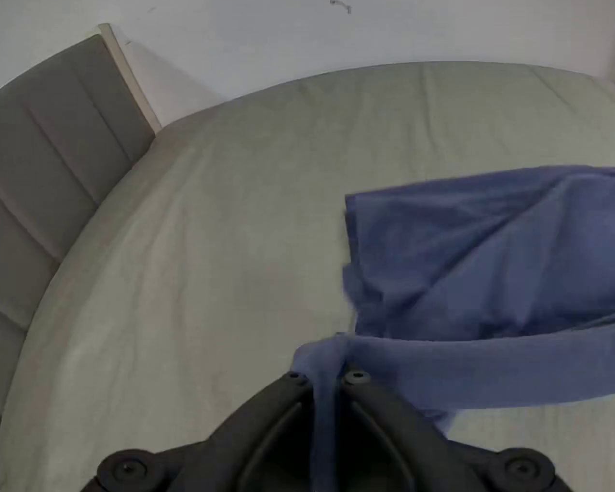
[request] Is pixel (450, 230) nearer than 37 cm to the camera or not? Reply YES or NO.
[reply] YES.
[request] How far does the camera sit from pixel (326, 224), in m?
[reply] Approx. 0.242 m.
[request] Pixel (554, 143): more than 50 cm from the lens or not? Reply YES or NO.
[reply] NO.
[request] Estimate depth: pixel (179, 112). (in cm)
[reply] Approx. 69.5 cm.
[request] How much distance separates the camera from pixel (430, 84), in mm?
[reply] Approx. 408 mm.
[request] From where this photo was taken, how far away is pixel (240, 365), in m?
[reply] Approx. 0.177 m.
